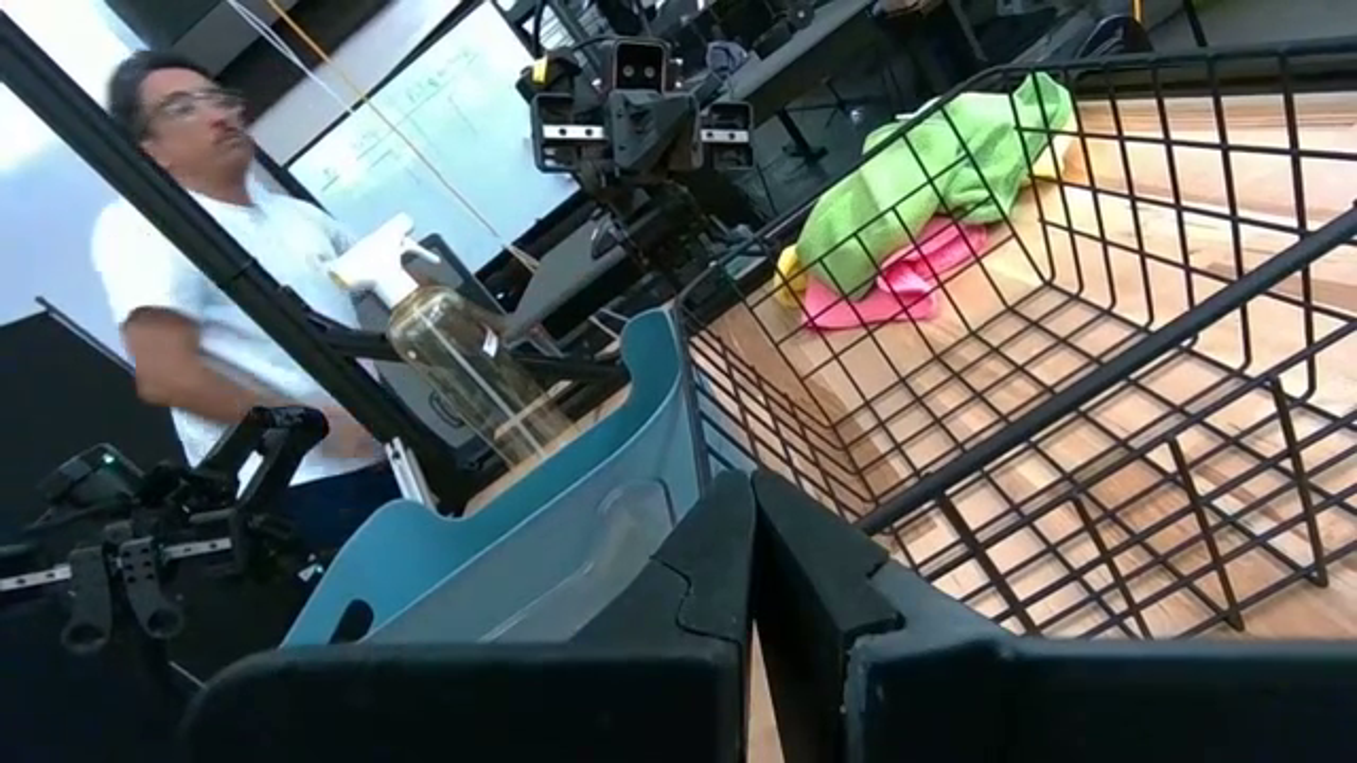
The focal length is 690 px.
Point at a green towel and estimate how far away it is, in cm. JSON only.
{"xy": [855, 232], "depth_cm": 49.8}
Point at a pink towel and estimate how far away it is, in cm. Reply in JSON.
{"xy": [902, 299], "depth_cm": 49.7}
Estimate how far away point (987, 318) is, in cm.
42.0
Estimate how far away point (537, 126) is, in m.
0.519
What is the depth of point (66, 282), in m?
2.624
